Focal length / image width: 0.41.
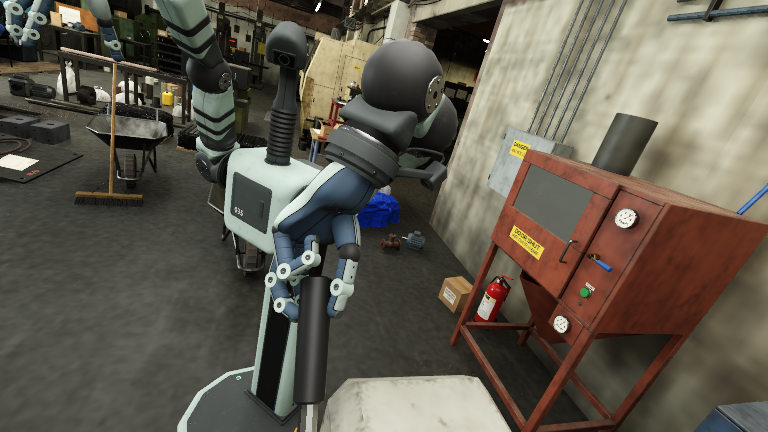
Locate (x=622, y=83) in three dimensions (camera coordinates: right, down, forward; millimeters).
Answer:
(1549, -860, 2147)

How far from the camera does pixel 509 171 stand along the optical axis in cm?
280.7

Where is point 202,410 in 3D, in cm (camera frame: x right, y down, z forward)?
(-71.7, 76.8, 130.5)

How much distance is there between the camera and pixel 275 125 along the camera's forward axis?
82.3 cm

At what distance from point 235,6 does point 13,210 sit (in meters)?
16.579

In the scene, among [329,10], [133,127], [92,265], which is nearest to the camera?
[92,265]

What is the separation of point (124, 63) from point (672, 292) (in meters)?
7.244

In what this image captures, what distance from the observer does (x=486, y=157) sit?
344.8 cm

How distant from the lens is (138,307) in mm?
1994

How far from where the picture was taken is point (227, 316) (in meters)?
2.104

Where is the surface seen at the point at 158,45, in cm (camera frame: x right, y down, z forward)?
(-806.2, -609.6, 1181.9)

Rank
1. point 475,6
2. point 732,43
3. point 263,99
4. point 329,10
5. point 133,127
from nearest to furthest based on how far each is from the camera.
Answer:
1. point 732,43
2. point 133,127
3. point 475,6
4. point 263,99
5. point 329,10

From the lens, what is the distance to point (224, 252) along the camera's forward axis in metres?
2.722

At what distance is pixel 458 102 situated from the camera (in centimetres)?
893.0

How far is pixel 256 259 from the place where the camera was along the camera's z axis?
2.361 m

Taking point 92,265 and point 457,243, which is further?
point 457,243

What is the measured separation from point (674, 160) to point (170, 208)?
3869mm

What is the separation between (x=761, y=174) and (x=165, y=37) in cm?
1415.5

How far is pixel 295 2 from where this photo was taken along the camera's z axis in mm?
15866

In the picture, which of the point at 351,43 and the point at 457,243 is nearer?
the point at 457,243

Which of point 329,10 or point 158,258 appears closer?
point 158,258

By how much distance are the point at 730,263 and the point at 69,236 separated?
3929 millimetres

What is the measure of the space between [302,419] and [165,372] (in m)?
1.883
